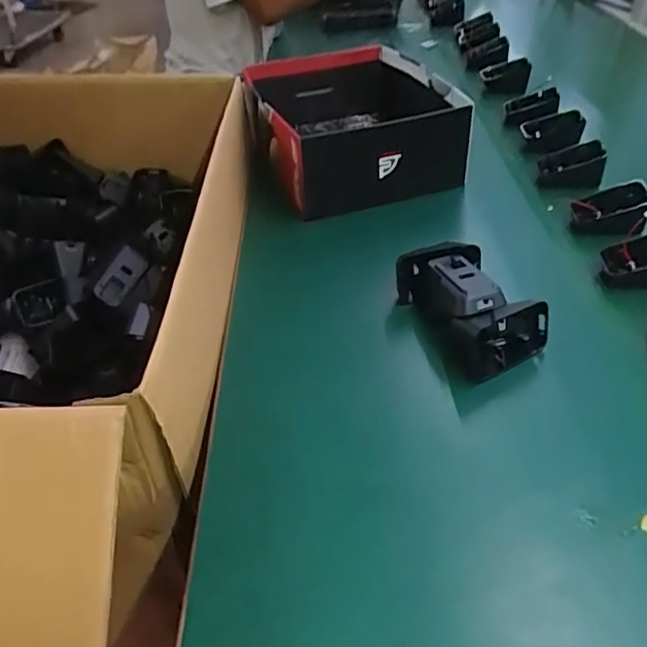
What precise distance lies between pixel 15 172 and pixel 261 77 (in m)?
0.326

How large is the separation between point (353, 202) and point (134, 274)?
24.4 cm

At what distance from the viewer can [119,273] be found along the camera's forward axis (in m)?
0.602

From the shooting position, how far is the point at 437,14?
1258 mm

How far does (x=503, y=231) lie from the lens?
1.980 feet

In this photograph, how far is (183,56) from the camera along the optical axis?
3.638ft

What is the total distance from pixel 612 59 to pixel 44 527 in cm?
151.2

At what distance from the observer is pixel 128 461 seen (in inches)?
14.14

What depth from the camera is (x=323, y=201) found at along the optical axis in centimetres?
61.5

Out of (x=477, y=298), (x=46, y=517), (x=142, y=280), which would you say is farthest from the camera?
(x=142, y=280)

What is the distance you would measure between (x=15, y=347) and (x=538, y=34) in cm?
172.4

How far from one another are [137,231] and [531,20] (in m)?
1.624

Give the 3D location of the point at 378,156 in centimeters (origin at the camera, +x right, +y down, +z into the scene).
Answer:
(5.4, -16.5, 57.9)

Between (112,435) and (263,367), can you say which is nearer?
(112,435)

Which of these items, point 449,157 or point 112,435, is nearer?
point 112,435

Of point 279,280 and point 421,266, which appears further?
point 279,280

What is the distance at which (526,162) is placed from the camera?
705 millimetres

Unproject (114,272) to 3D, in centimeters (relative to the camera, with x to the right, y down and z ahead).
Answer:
(-21.5, -5.2, 59.8)

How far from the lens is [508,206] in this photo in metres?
0.633

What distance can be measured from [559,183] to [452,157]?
0.133 m

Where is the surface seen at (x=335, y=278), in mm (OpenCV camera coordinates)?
(13, -47, 606)

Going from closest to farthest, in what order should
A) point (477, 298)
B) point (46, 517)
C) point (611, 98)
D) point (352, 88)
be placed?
1. point (46, 517)
2. point (477, 298)
3. point (352, 88)
4. point (611, 98)

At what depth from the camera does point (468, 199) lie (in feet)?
2.073
